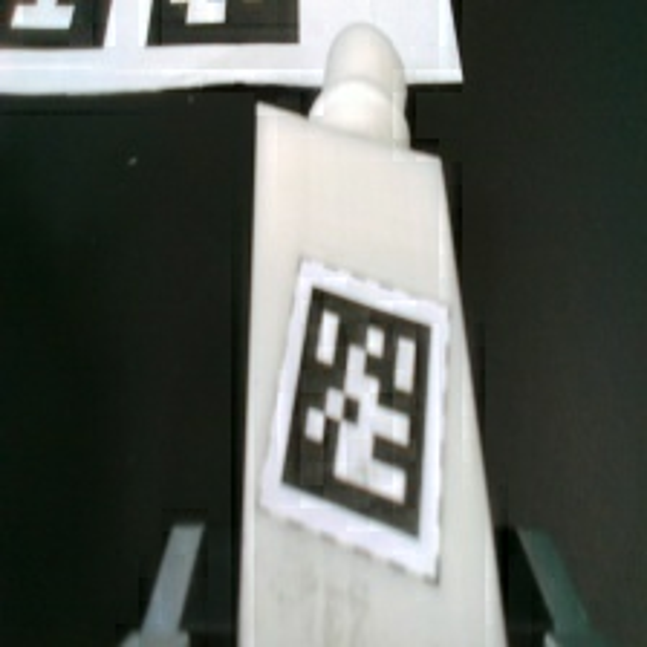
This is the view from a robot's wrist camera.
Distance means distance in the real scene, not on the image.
Distance between point 558,163 and point 625,223 please

Around 1.9cm.

Let me know the depth of point 290,449.

Around 6.5cm.

Out of point 411,88 and point 397,547, which one is the farther away?

Point 411,88.

Range to point 625,223?

Around 12.5cm.

what depth is point 564,275 at

Around 11.9cm.

What's the distance to point 558,163 from the camera position?

Around 13.1cm.

